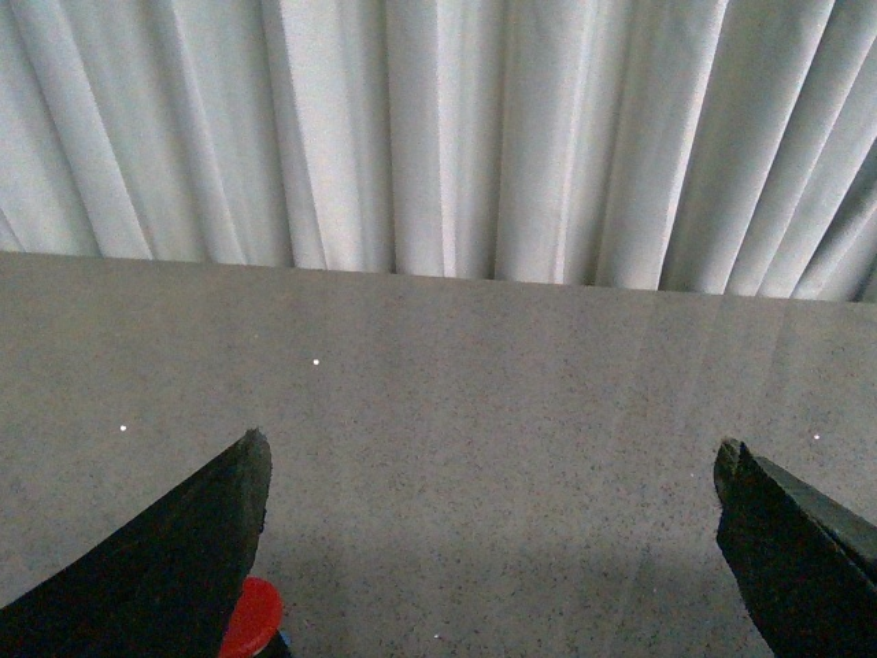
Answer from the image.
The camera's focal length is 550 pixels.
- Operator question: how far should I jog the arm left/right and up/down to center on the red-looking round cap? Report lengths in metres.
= 0.089 to the left / 0.165 down
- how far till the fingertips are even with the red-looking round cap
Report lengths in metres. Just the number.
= 0.064
